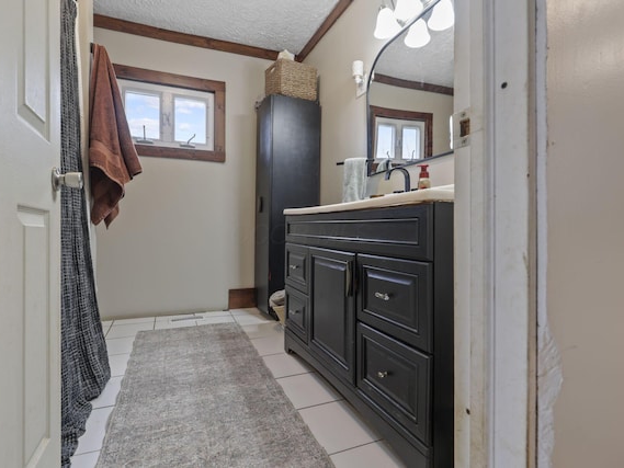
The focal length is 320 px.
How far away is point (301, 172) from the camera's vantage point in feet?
8.98

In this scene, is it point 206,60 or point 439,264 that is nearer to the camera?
point 439,264

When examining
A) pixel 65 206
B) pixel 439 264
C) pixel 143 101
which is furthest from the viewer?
pixel 143 101

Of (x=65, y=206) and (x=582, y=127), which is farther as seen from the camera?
(x=65, y=206)

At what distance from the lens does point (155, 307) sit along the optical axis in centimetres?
273

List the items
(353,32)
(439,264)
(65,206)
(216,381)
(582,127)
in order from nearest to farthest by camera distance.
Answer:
(582,127) < (439,264) < (65,206) < (216,381) < (353,32)

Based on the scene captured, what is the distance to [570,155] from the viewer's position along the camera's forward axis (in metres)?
0.48

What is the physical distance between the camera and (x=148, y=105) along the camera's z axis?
9.10 ft

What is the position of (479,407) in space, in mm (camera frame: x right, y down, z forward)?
(264, 274, 517)

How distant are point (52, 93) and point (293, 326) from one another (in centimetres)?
151

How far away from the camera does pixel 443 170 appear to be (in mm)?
1630

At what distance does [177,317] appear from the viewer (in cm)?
272

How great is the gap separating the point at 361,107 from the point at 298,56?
130cm

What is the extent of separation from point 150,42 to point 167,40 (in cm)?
14

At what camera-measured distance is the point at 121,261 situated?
2.61 metres

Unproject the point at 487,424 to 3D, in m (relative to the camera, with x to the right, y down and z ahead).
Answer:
(0.27, 0.30, 0.51)

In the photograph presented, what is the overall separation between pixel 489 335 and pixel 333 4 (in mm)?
2688

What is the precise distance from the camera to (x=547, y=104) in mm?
459

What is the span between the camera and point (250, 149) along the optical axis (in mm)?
3038

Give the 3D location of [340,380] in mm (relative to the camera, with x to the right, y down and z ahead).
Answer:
(121, 636, 1395)

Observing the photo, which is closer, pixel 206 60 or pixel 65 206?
pixel 65 206

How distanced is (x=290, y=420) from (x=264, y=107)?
238cm

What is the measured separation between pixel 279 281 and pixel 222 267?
602 mm
